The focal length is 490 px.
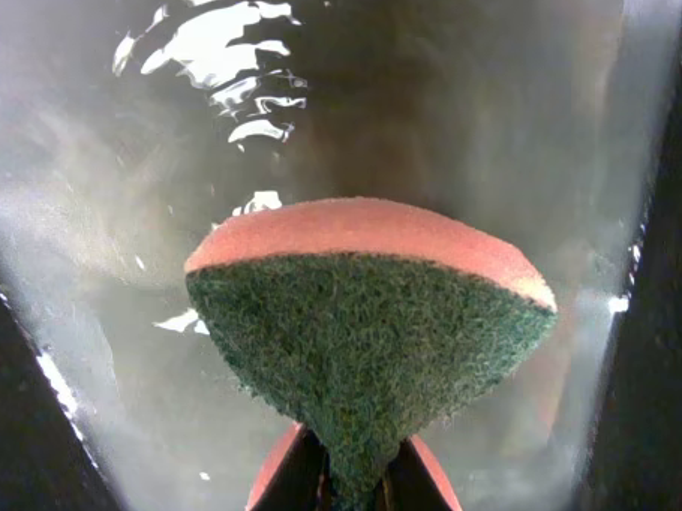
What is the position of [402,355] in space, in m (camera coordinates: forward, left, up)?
(0.073, -0.009, -0.015)

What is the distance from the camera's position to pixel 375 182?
120 millimetres

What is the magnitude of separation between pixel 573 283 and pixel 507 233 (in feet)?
0.087

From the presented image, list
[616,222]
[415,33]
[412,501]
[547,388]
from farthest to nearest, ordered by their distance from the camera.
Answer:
[547,388], [616,222], [415,33], [412,501]

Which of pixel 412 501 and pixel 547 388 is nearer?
pixel 412 501

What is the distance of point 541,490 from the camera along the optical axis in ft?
0.603

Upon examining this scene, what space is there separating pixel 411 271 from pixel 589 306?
0.305 ft

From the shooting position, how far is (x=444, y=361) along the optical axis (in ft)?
0.247

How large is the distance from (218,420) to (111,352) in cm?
4.0

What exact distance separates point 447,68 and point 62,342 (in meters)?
0.128

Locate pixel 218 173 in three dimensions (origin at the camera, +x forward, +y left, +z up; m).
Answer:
(0.118, 0.030, 0.020)

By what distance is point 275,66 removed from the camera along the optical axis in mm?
106

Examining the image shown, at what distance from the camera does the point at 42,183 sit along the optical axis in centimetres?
11.8

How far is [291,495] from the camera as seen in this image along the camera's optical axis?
0.062 m

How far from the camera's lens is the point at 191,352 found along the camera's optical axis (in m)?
0.146

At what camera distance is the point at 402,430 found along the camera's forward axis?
0.253ft

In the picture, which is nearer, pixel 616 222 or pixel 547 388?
pixel 616 222

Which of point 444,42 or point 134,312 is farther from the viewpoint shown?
point 134,312

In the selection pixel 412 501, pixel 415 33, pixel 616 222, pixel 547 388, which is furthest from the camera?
pixel 547 388

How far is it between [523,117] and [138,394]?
0.136 m

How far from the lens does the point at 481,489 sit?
18.3 centimetres

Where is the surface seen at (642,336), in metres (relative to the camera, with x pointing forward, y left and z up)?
(0.133, -0.084, -0.023)
